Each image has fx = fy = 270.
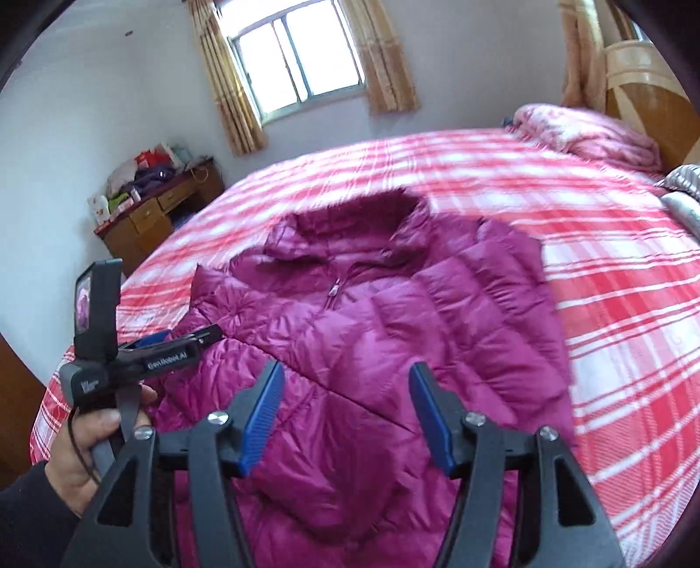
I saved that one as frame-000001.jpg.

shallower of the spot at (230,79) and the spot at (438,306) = the spot at (438,306)
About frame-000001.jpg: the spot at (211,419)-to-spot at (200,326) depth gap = 18.3 cm
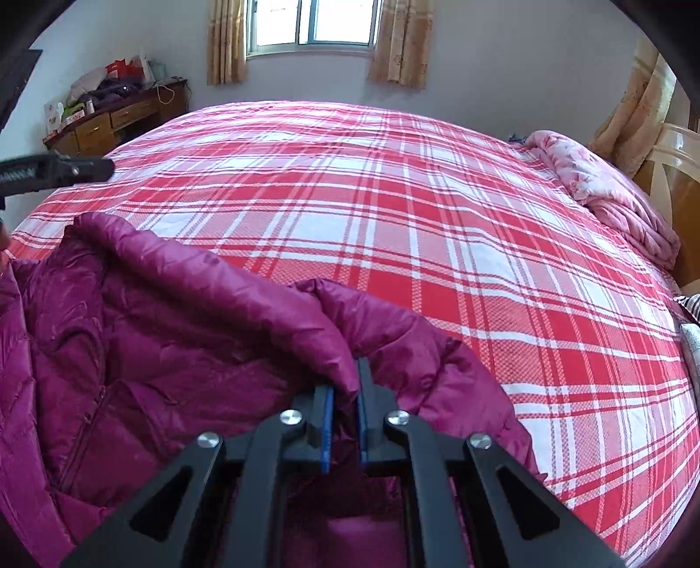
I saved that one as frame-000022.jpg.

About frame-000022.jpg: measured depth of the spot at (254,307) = 11.5 cm
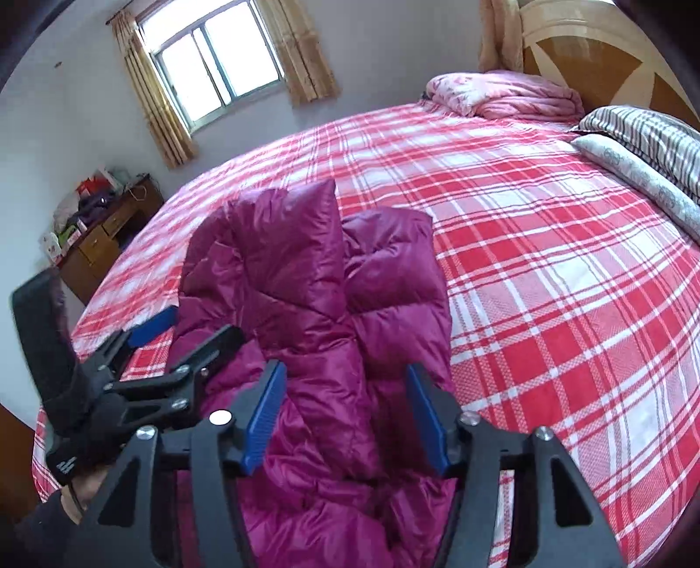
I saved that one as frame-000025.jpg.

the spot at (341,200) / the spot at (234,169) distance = 80.7 cm
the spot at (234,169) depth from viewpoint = 97.9 cm
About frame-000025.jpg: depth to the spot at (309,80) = 141.1 cm
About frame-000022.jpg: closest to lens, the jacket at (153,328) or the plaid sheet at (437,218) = the jacket
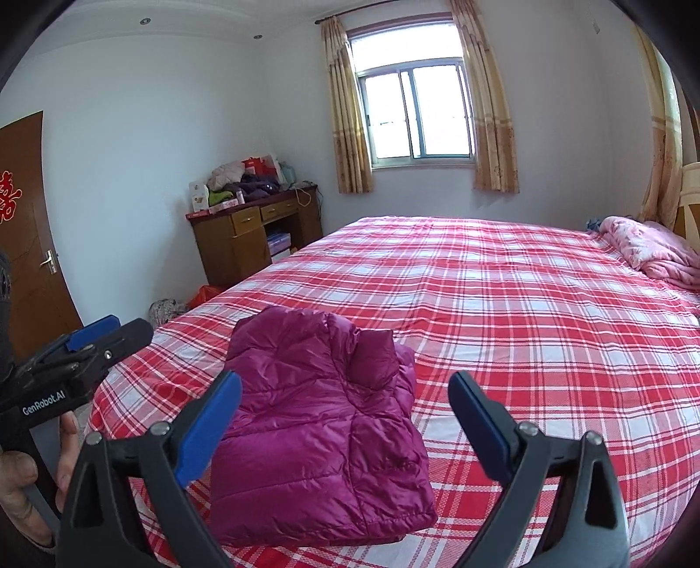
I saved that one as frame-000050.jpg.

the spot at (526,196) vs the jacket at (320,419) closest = the jacket at (320,419)
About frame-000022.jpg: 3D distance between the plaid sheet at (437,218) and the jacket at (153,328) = 27.0 cm
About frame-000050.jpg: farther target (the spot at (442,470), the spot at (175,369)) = the spot at (175,369)
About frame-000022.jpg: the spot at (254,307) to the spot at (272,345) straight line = 1.9 cm
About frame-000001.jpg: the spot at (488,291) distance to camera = 19.6 cm
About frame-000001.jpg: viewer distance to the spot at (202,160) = 198.6 cm
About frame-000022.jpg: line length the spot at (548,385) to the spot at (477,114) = 188.2 cm
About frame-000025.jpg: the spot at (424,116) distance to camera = 73.0 cm
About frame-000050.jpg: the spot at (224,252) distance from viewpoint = 195.0 cm
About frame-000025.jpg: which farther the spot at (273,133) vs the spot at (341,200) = the spot at (273,133)
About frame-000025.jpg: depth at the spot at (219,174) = 104.6 cm
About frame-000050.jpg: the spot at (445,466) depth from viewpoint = 22.8 cm
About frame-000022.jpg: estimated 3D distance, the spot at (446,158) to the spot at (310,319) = 46.6 cm
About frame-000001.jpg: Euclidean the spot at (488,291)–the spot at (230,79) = 244.8 cm
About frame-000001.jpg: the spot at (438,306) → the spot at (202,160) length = 257.2 cm
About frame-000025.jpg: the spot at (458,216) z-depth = 30.9 cm
